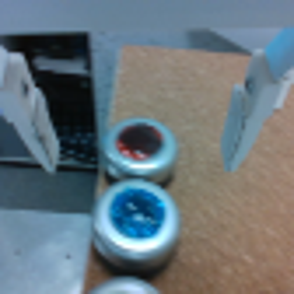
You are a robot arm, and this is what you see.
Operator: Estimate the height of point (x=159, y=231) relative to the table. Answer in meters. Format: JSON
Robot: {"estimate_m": 0.039}
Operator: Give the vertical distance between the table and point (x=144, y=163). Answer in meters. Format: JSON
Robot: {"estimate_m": 0.038}
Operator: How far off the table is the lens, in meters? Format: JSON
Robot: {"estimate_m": 0.281}
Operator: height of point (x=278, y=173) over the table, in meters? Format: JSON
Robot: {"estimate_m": 0.000}
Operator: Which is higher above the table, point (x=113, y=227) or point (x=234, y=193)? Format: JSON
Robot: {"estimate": "point (x=113, y=227)"}
